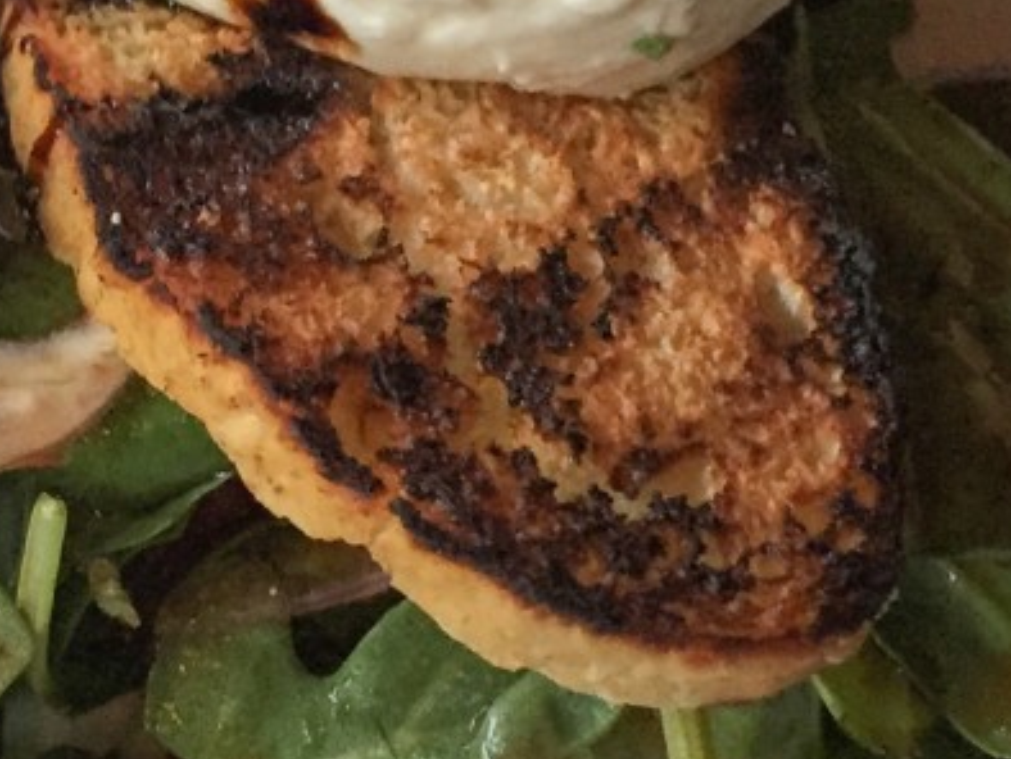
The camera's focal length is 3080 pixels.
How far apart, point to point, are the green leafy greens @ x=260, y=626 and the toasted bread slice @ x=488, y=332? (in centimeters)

3cm.

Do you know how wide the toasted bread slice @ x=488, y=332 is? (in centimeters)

5cm.

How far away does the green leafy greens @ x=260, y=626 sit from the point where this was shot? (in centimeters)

24cm.

